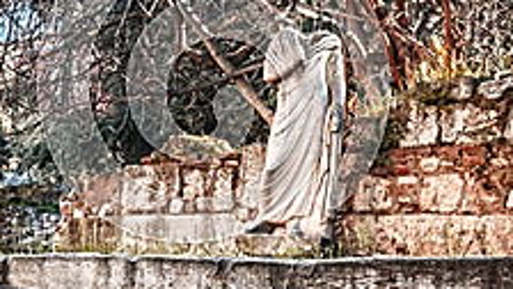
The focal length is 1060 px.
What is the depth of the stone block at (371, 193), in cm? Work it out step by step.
Edge pixels: (351, 202), (392, 202)
Physical size: about 33.6 cm
Apparent size = 392 - 351 = 41 px
Depth = focal length * physical size / apparent size = 1060 * 33.6 / 41 = 868.7 cm
